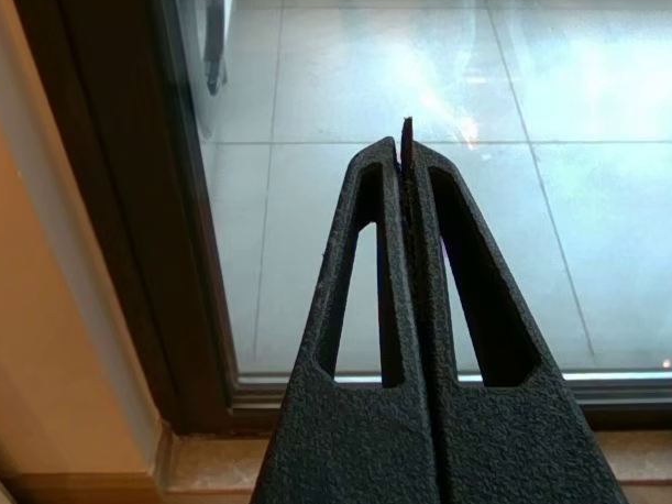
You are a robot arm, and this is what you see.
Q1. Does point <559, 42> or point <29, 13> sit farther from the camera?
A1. Point <559, 42>

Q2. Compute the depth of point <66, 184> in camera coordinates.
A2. Around 0.701 metres

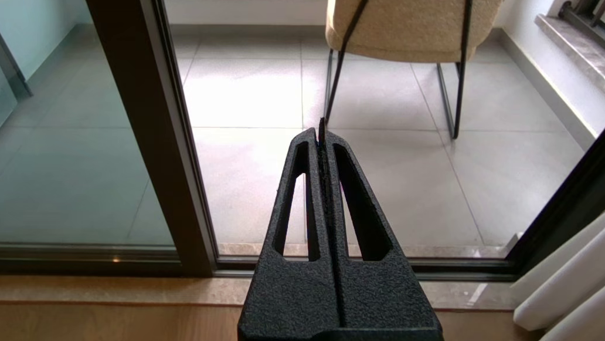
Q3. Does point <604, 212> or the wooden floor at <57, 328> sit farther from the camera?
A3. The wooden floor at <57, 328>

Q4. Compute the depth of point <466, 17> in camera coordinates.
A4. Around 1.298 metres

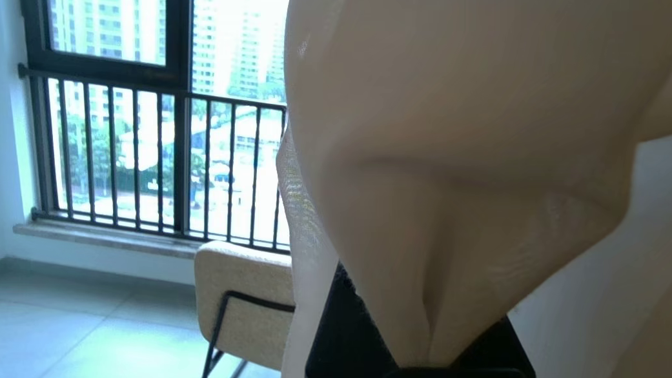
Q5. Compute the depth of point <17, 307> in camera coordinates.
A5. Around 2.082 metres

